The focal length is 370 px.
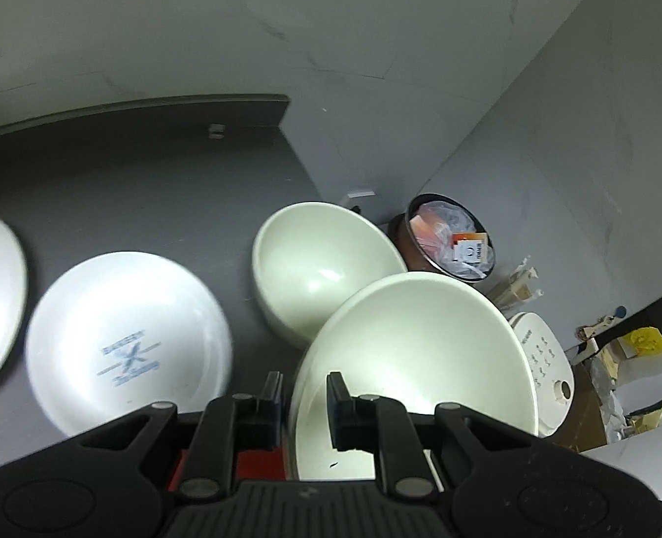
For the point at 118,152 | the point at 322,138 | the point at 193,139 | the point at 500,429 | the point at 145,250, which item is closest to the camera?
the point at 500,429

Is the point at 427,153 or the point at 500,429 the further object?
the point at 427,153

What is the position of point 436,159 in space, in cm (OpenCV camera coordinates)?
(27.4, -28.6, 90.1)

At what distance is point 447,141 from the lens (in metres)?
0.835

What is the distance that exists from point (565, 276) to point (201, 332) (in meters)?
0.785

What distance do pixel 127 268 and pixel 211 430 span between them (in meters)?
0.262

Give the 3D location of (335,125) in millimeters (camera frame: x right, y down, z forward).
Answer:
(11, -251, 610)

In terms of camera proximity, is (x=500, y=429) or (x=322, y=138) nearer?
(x=500, y=429)

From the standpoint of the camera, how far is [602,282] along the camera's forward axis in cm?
65.3

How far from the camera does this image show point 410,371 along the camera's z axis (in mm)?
207

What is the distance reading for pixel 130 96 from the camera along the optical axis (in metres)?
0.360

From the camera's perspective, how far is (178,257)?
34.6 cm

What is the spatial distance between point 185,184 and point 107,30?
208 millimetres

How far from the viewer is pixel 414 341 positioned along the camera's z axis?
0.658ft

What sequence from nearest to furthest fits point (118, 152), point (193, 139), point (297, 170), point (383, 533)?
point (383, 533)
point (118, 152)
point (193, 139)
point (297, 170)

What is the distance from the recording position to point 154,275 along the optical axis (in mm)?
298

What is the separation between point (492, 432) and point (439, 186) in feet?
3.159

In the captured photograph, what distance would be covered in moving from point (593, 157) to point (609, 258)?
8.59 inches

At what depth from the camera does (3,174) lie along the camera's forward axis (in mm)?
293

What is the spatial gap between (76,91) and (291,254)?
31.7 centimetres

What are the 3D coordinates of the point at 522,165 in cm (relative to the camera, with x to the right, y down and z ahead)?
(45.1, -24.8, 75.9)

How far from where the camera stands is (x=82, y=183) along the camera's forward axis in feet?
1.111

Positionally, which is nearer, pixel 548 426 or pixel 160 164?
pixel 160 164
